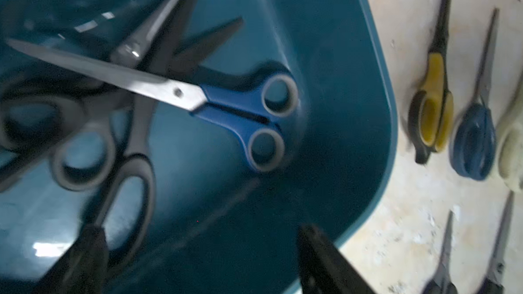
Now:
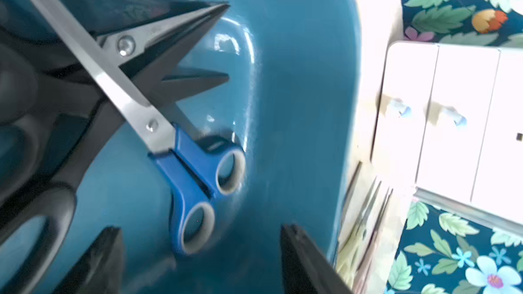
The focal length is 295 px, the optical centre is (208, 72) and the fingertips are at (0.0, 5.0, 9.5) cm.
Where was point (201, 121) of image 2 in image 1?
[235, 66]
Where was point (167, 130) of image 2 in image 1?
[193, 91]
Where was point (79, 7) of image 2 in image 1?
[97, 41]
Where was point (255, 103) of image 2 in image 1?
[281, 26]
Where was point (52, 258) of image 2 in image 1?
[155, 199]
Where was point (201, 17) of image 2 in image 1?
out of view
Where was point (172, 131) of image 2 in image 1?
[198, 90]
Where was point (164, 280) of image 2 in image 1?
[255, 194]
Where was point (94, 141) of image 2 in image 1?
[142, 120]
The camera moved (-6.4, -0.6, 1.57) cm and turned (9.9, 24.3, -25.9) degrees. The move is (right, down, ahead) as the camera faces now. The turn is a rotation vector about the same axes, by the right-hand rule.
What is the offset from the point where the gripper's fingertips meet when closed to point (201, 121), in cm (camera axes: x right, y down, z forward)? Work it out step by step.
Same point in image 1: (235, 66)
Lens distortion: small
Without the rotation = (235, 66) rotated by (-9.9, -24.3, 25.9) degrees = (98, 101)
Disparity in x = 98 - 201 = -103 px
Pixels from centre = 98 - 208 = -110 px
Depth = (focal length × move right - pixels from centre × move ahead) / disparity = (295 × (-6.4) - (-110) × 1.57) / (-103) = (-1888 - (-172.7)) / (-103) = -1715.3 / (-103) = 16.7 cm
Right of the camera ≈ -0.4 cm
Down from the camera ≈ 2.6 cm
From the fingertips = (right, down, depth) - fingertips = (-0.4, 2.6, 16.7) - (0.0, 5.0, 9.5) = (-0.4, -2.4, 7.2) cm
Is that point where the fingertips would close? no
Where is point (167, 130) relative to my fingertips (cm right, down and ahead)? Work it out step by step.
Same point in image 1: (193, 91)
Lens distortion: small
Without the rotation = (193, 91) rotated by (-9.9, -24.3, 25.9) degrees = (38, 107)
Disparity in x = 38 - 167 = -129 px
Pixels from centre = 38 - 208 = -170 px
Depth = (focal length × move right - pixels from centre × move ahead) / disparity = (295 × (-6.4) - (-170) × 1.57) / (-129) = (-1888 - (-266.9)) / (-129) = -1621.1 / (-129) = 12.6 cm
Right of the camera ≈ -1.7 cm
Down from the camera ≈ 2.3 cm
From the fingertips = (right, down, depth) - fingertips = (-1.7, 2.3, 12.6) - (0.0, 5.0, 9.5) = (-1.7, -2.7, 3.1) cm
Is that point where the fingertips would close? no
